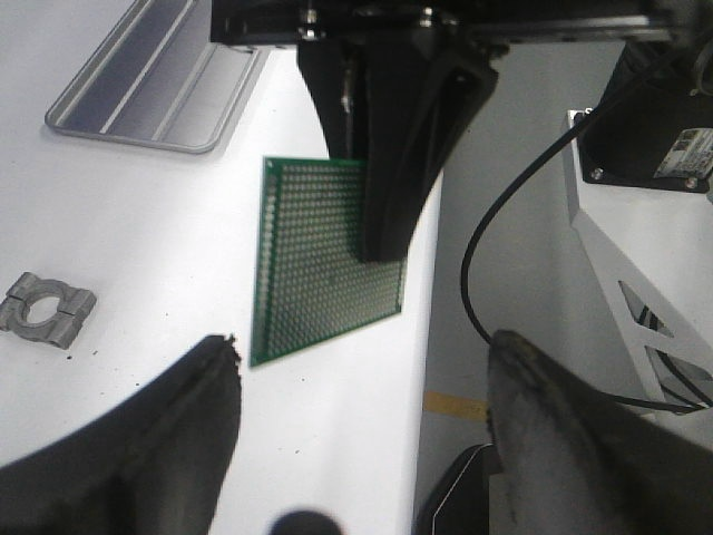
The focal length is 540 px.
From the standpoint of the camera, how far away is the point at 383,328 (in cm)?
35.2

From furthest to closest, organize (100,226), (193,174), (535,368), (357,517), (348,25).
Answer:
(193,174)
(100,226)
(357,517)
(348,25)
(535,368)

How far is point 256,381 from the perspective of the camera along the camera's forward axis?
32.9 centimetres

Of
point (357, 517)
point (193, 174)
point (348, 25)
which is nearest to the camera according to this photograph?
point (348, 25)

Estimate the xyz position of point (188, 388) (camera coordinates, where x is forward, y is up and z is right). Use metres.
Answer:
(0.092, -0.024, -0.028)

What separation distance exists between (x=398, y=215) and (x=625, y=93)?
0.248 metres

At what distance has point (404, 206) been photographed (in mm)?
181

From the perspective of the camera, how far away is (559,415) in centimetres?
8.4

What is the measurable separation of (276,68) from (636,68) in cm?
30.4

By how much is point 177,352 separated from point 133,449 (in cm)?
28.2

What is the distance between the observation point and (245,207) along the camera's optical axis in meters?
0.412

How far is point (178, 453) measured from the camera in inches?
3.37

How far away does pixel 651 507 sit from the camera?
0.210 feet

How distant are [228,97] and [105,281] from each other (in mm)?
200

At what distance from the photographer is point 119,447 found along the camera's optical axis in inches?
2.87

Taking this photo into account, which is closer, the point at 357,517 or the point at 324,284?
the point at 324,284

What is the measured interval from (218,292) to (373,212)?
8.63 inches

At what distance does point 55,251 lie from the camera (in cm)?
38.5

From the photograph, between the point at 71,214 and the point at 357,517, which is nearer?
the point at 357,517

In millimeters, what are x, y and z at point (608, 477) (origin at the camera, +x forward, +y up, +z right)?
(72, -30, 33)

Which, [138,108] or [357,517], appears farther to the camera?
[138,108]

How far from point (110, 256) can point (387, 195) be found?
0.915 ft

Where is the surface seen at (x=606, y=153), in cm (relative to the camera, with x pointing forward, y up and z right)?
(41.4, 6.7, 18.7)
